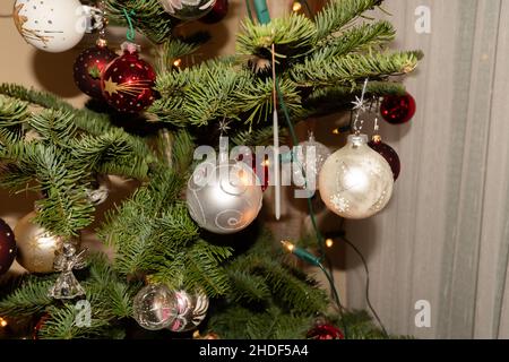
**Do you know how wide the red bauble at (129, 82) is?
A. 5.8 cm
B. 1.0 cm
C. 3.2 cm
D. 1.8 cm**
A

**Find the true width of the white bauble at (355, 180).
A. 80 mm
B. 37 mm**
A

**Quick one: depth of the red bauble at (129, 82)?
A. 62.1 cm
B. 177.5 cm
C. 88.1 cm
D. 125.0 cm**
C

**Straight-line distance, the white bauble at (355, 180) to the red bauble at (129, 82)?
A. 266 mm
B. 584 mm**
A

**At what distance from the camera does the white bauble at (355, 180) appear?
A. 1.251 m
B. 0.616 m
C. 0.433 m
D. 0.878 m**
D

